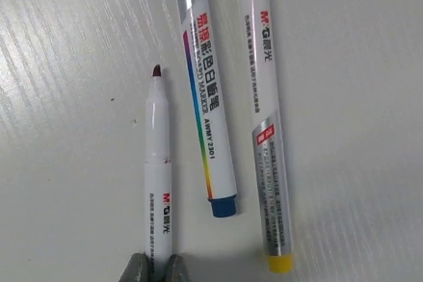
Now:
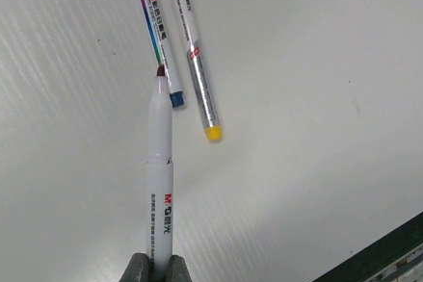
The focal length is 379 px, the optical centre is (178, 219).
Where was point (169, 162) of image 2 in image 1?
moved
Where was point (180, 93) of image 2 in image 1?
[233, 197]
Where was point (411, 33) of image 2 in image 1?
out of view
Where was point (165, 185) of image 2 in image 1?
moved
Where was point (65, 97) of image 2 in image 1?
[54, 186]
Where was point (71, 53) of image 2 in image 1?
[67, 121]
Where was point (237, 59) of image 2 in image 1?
[345, 141]
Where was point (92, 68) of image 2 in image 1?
[97, 146]
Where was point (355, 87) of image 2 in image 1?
out of view
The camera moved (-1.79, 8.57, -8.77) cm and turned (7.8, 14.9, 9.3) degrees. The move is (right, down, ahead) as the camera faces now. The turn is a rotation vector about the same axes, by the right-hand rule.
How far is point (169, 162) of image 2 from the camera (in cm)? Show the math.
In image 1: it moved, so can't triangulate
Depth by eye ≈ 13.3 cm
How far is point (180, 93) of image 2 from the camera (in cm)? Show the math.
In image 1: (233, 197)
Lens distortion: small
With the camera's turn undone = (233, 197) rotated by (-7.8, -14.9, -9.3) degrees = (134, 248)
Parallax in y = 248 − 93 = 155 px
Pixels from centre = 248 − 219 = 29 px
Depth = (focal length × move down − pixels from centre × move ahead) ÷ parallax = (379 × 8.57 − 29 × (-8.77)) ÷ 155 = (3248.03 − (-254.33)) ÷ 155 = 3502.36 ÷ 155 = 22.6 cm
